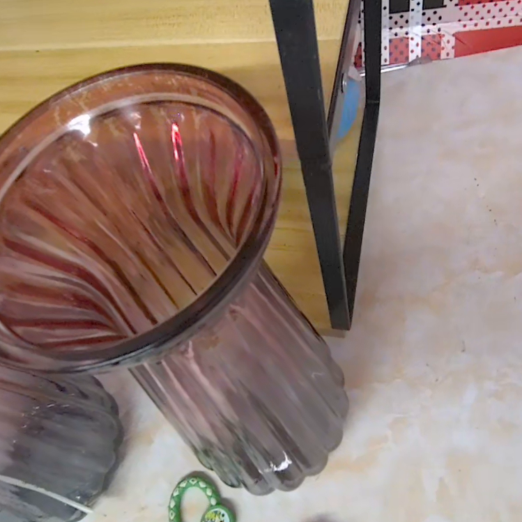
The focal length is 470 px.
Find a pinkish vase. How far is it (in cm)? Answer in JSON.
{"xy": [118, 205], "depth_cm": 16.7}
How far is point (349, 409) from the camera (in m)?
0.31
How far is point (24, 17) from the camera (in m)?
0.24
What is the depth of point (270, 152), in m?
0.13
